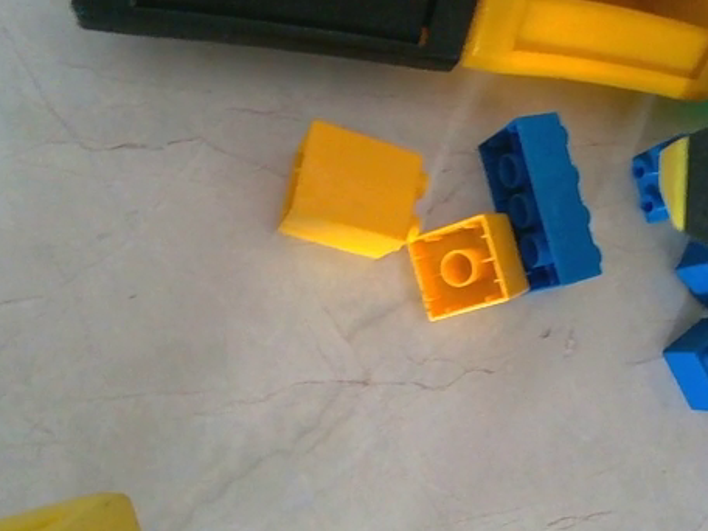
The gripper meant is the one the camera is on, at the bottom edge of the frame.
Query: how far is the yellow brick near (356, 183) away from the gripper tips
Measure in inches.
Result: 5.0 inches
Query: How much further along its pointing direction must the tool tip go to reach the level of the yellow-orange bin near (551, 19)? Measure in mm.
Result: 169 millimetres
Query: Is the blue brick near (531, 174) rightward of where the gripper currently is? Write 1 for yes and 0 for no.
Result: 1
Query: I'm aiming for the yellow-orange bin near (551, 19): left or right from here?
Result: right
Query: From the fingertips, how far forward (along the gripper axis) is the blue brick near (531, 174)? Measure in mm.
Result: 150 millimetres
